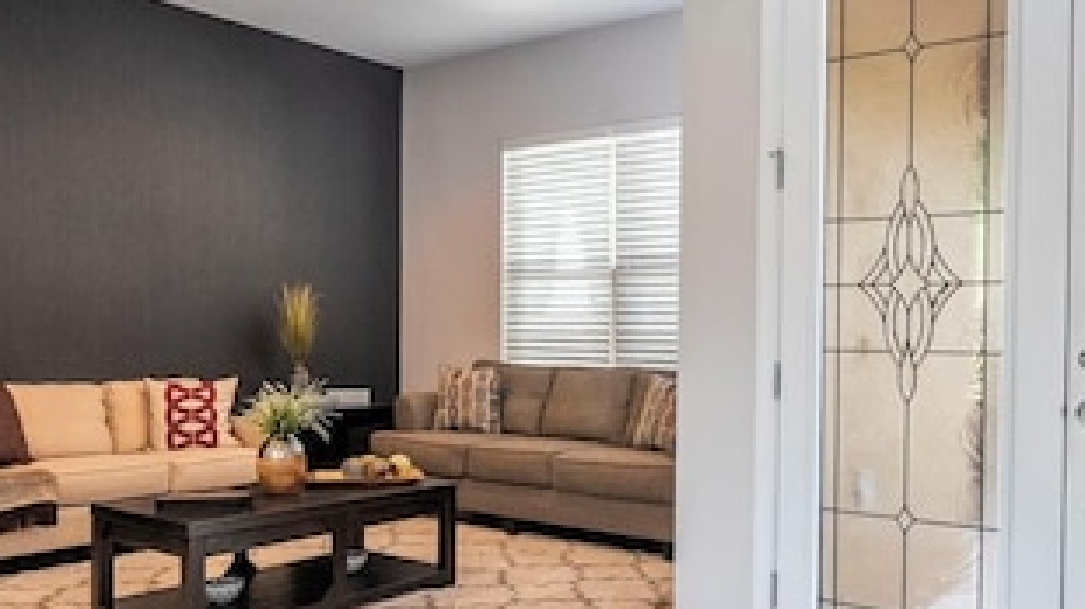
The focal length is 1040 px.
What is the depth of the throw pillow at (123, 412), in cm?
559.0
